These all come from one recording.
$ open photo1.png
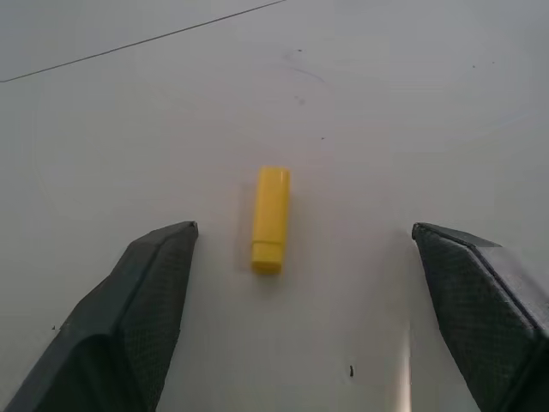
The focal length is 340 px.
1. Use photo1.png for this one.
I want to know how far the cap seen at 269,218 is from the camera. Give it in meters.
0.096 meters.
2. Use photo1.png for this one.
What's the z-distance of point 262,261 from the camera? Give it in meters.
0.091 meters.
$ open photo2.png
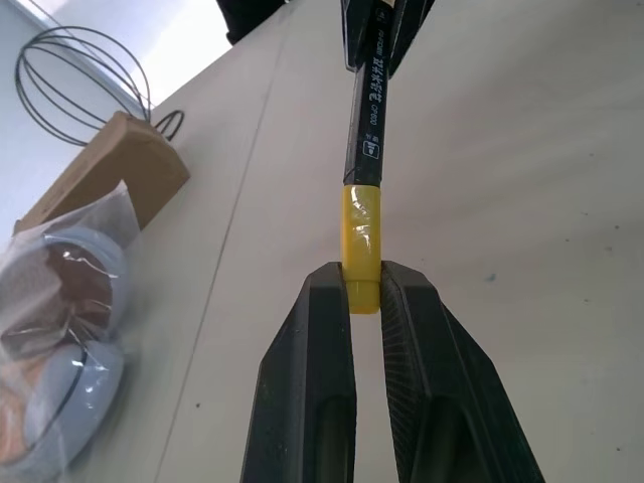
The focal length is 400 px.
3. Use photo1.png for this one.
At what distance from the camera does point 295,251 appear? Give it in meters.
0.103 meters.
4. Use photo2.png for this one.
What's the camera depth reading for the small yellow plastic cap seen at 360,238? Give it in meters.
0.101 meters.
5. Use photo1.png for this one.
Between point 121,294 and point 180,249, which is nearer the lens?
Point 121,294.
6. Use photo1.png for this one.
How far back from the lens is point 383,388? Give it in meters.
0.085 meters.
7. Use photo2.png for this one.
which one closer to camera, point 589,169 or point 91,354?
Point 589,169.
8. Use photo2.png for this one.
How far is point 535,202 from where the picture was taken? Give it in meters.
0.174 meters.
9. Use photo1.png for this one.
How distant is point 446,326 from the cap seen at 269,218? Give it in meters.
0.052 meters.
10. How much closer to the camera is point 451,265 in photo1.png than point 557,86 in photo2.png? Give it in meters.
0.125 meters.
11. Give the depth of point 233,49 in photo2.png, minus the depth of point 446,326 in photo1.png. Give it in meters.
0.641 meters.
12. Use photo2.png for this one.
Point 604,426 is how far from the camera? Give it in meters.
0.119 meters.
